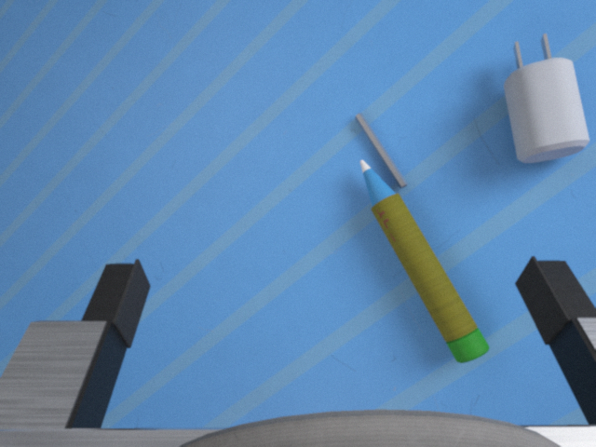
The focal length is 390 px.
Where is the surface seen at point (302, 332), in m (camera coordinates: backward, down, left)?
(-0.250, 0.069, -0.003)

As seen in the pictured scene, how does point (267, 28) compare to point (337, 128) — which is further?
point (267, 28)

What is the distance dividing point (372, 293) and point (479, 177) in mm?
89

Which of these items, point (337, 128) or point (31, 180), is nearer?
point (337, 128)

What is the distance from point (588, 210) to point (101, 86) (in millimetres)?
357

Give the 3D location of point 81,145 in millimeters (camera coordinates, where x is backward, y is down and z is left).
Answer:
(-335, -66, 184)

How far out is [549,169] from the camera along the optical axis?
0.680 feet

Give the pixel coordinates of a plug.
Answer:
(545, 108)

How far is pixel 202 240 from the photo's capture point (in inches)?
11.13

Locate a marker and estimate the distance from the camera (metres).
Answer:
(425, 271), 0.208 metres

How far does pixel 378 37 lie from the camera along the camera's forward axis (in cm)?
24.7

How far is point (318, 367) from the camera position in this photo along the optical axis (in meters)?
0.244

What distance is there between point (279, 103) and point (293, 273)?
0.378ft

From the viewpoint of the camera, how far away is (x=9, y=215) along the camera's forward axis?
1.187 ft

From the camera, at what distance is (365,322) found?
9.28 inches

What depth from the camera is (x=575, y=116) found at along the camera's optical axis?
0.183m

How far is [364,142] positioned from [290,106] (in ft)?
0.192

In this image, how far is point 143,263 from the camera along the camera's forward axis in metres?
0.300

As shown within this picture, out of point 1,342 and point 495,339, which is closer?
point 495,339
